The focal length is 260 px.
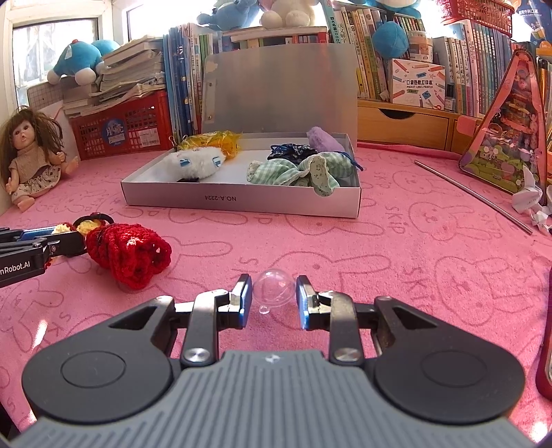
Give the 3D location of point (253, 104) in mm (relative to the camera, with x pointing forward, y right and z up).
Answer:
(474, -42, 229)

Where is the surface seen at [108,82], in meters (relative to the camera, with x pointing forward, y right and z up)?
(0.483, -0.422, 0.351)

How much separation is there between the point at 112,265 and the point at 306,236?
16.8cm

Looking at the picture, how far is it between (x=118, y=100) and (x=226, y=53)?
0.24 m

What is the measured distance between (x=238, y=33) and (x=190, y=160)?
1.103 ft

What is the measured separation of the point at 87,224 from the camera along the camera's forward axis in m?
0.20

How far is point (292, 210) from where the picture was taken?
0.26 metres

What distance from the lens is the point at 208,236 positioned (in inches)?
9.55

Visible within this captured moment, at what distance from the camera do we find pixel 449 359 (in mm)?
46

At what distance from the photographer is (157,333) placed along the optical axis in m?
0.07

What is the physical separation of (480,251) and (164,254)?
0.947ft

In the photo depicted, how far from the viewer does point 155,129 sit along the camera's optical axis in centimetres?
53.0

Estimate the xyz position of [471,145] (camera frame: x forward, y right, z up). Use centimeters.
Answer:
(31.9, 32.6, 12.3)

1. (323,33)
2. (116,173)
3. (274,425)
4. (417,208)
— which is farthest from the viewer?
(116,173)

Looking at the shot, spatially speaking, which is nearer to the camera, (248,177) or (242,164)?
(248,177)

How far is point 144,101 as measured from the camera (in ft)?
1.62

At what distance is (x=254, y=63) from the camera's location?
0.45 m

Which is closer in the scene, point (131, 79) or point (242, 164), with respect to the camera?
point (242, 164)

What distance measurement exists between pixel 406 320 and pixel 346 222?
0.597ft

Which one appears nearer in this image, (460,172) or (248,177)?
(248,177)

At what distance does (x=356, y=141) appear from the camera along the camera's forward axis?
1.429ft

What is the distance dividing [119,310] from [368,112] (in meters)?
0.49

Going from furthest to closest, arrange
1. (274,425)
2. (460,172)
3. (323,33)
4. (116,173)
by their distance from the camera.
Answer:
(116,173)
(323,33)
(460,172)
(274,425)
